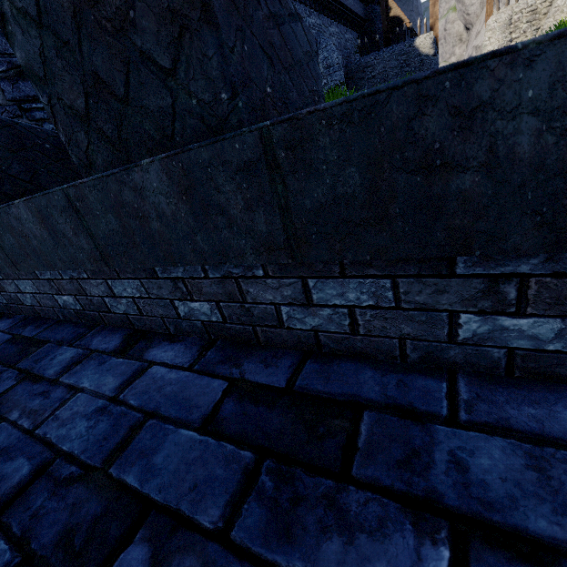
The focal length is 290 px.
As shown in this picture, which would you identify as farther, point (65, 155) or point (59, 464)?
point (65, 155)

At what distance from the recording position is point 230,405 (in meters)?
1.35

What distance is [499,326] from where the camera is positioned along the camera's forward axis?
102 cm

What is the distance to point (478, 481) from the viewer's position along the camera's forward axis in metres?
0.84

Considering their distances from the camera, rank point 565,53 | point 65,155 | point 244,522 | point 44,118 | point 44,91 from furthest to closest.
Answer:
point 44,118
point 65,155
point 44,91
point 244,522
point 565,53

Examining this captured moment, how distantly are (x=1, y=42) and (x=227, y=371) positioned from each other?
6217mm

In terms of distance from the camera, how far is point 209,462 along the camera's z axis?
3.58ft

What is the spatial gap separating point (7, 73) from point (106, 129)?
4.71 m

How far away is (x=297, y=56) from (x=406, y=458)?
84.4 inches

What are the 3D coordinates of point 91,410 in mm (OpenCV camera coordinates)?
(-1016, 669, 1533)

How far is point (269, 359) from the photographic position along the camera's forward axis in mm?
1530

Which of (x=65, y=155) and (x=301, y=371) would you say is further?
(x=65, y=155)

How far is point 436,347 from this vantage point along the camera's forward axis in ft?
3.86

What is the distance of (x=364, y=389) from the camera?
1.20 metres

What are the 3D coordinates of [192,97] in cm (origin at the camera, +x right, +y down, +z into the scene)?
(-42, -85, 134)

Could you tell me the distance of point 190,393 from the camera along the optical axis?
57.4 inches

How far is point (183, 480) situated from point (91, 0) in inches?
80.9

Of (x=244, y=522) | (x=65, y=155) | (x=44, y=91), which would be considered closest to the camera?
(x=244, y=522)

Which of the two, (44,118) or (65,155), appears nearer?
(65,155)

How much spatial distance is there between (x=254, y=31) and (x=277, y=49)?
0.72 ft

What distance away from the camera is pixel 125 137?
5.35ft

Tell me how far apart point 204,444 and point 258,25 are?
1.92 m

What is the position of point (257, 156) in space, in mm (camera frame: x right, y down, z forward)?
(-97, -460, 1063)
